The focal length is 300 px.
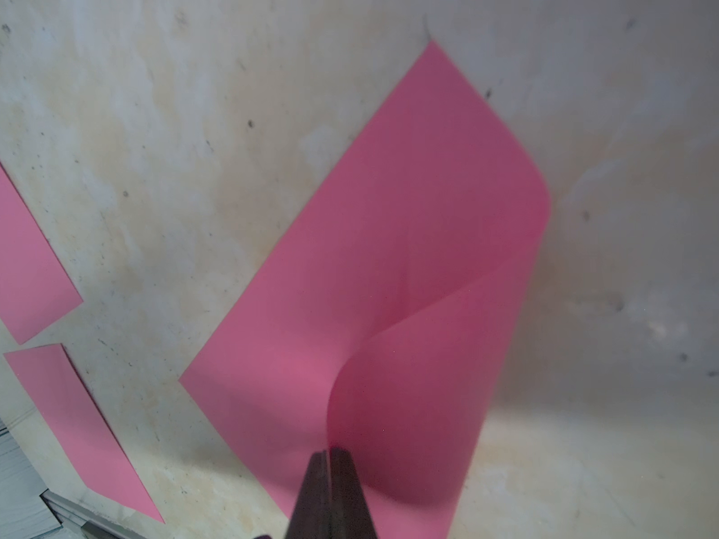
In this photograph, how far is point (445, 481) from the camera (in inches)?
4.30

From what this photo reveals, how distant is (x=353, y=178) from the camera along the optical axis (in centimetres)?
8.9

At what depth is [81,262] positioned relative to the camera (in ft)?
0.548

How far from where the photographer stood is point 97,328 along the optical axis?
0.187 meters

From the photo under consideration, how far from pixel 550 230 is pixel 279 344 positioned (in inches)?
3.91

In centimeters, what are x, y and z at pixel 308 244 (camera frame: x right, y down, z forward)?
(-1.8, -0.8, 10.2)

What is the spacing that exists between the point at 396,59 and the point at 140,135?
104mm

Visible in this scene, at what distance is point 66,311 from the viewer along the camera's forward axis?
197 millimetres

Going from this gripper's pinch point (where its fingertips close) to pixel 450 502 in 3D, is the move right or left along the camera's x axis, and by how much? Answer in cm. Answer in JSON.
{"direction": "right", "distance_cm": 4.2}

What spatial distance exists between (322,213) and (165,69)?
0.073 meters

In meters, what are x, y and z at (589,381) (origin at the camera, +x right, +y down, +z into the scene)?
(0.059, 0.027, 0.083)

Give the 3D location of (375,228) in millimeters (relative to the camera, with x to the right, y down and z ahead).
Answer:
(4, -11, 92)

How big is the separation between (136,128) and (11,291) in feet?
0.799

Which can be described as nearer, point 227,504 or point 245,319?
point 245,319

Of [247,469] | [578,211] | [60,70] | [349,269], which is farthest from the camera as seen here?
[247,469]

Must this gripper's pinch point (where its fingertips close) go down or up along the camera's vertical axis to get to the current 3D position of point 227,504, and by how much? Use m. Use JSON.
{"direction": "down", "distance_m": 0.098}

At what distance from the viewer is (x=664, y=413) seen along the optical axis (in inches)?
3.10

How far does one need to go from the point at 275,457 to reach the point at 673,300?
16.2cm

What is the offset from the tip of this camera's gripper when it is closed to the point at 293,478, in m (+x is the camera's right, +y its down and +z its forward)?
(-0.027, 0.048, 0.059)

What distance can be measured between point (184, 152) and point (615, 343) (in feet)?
0.472

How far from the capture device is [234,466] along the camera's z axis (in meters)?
0.174

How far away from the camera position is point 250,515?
18.7cm

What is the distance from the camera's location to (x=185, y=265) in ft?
0.427

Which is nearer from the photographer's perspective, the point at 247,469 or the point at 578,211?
the point at 578,211

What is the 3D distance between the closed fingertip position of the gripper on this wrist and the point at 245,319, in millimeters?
64

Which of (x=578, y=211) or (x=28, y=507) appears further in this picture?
(x=28, y=507)

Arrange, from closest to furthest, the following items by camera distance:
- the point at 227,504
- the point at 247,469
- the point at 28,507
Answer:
1. the point at 247,469
2. the point at 227,504
3. the point at 28,507
